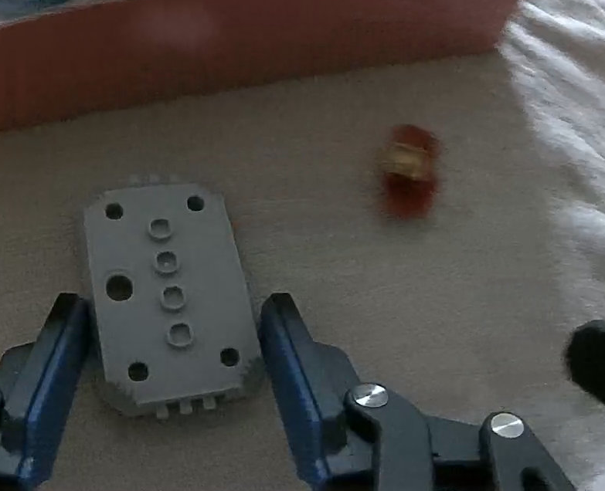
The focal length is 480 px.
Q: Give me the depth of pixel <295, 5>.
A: Roughly 0.128 metres.
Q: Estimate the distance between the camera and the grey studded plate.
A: Roughly 0.116 metres.
